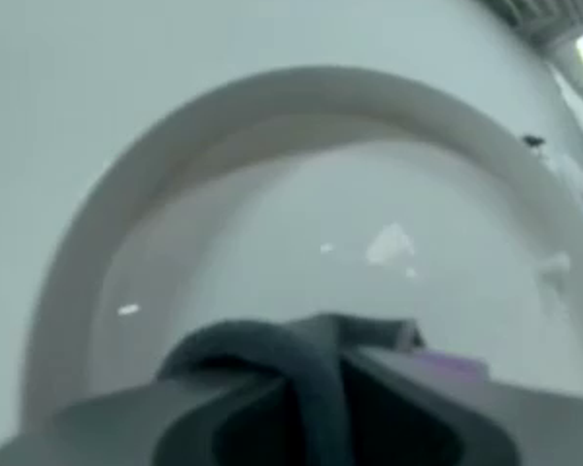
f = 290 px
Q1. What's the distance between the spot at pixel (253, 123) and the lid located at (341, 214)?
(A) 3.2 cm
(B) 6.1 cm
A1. (B)

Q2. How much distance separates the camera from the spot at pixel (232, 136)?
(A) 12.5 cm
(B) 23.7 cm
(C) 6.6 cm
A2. (A)

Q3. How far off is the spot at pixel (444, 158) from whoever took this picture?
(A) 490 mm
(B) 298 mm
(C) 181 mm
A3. (C)

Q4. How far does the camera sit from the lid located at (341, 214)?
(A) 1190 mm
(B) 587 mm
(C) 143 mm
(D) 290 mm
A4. (C)

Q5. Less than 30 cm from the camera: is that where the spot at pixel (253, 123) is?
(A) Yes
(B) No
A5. (A)

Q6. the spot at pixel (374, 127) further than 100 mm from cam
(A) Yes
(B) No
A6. (A)

